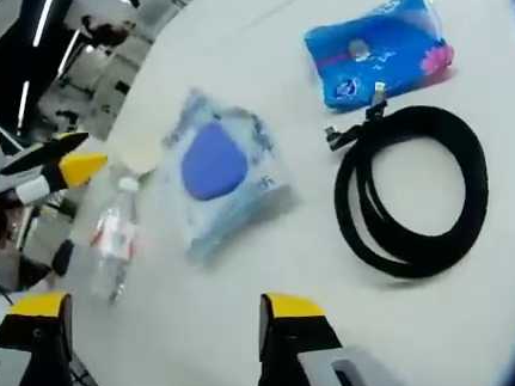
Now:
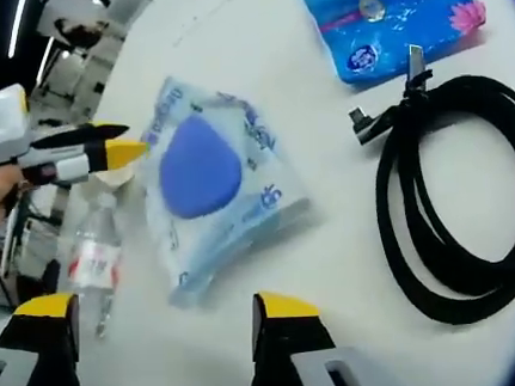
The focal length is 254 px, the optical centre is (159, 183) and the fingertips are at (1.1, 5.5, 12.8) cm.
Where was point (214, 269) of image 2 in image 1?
[220, 236]
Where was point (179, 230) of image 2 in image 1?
[194, 208]
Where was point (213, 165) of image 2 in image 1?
[225, 161]
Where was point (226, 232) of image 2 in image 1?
[230, 210]
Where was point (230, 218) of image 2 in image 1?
[234, 200]
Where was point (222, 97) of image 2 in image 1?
[238, 110]
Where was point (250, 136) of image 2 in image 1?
[255, 141]
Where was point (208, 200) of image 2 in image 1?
[219, 187]
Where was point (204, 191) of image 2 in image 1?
[217, 180]
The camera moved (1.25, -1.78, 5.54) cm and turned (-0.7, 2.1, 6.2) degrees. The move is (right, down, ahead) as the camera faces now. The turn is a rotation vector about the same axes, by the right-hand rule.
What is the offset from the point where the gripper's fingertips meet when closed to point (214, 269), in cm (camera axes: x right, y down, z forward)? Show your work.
In image 1: (220, 236)
Lens distortion: too large to triangulate
Estimated depth ≈ 13.5 cm
Right of the camera ≈ 3.1 cm
Down from the camera ≈ 4.9 cm
From the fingertips = (right, down, depth) - fingertips = (3.1, 4.9, 13.5) - (1.1, 5.5, 12.8) = (2.0, -0.6, 0.7) cm
Between the fingers? maybe
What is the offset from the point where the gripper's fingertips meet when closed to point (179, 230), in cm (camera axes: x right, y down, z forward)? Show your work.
In image 1: (194, 208)
Lens distortion: small
Without the rotation = (194, 208) rotated by (0.7, -2.1, -6.2) degrees = (187, 201)
Disparity in y = 201 - 230 = -29 px
Pixels from centre = 201 - 183 = 18 px
Depth = (focal length * move down - pixels from centre * move ahead) / disparity = (254 * (-1.78) - 18 * 5.54) / (-29) = (-452.12 - 99.72) / (-29) = -551.84 / (-29) = 19.0 cm
Right of the camera = (x - centre x) * depth / focal length = (179 - 159) * 19.0 / 254 = 1.5 cm
Down from the camera = (y - centre y) * depth / focal length = (230 - 183) * 19.0 / 254 = 3.5 cm
From the fingertips = (right, down, depth) - fingertips = (1.5, 3.5, 19.0) - (1.1, 5.5, 12.8) = (0.4, -2.0, 6.2) cm
Between the fingers? no
